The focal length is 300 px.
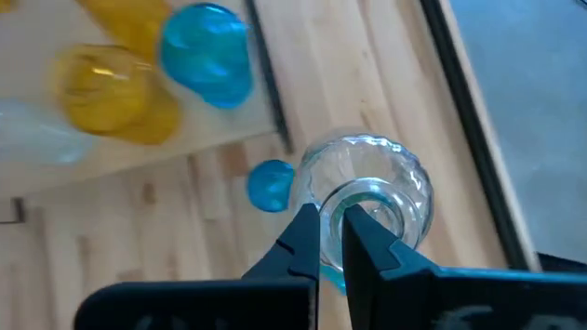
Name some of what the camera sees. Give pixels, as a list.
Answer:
- clear vase [368,199]

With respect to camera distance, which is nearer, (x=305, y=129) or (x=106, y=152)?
(x=106, y=152)

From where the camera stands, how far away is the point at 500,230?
416 millimetres

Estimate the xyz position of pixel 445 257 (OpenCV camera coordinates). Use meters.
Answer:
(0.214, 0.131, 0.418)

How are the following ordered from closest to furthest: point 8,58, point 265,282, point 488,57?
1. point 265,282
2. point 8,58
3. point 488,57

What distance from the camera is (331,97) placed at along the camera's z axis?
45.4 centimetres

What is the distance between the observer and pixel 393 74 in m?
0.455

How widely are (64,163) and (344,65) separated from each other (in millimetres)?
376

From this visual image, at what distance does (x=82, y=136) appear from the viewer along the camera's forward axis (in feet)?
0.996

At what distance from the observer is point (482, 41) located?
1342 millimetres

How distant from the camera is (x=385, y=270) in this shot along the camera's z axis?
0.197 ft

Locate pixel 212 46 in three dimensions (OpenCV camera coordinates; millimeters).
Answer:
(-59, -87, 220)

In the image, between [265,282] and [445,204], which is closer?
[265,282]

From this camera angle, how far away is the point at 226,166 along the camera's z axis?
445 mm

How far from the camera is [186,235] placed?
434 millimetres

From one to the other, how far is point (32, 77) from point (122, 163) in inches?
12.56

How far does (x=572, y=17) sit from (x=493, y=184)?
1.521 metres

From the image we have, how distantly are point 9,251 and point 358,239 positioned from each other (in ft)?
1.868
